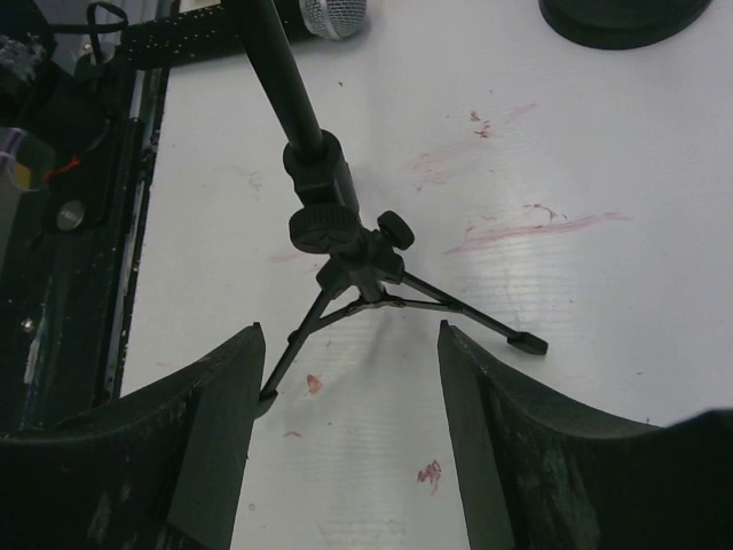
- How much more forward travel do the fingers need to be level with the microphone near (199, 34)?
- 33.4 cm
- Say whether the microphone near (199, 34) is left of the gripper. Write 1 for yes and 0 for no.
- 1
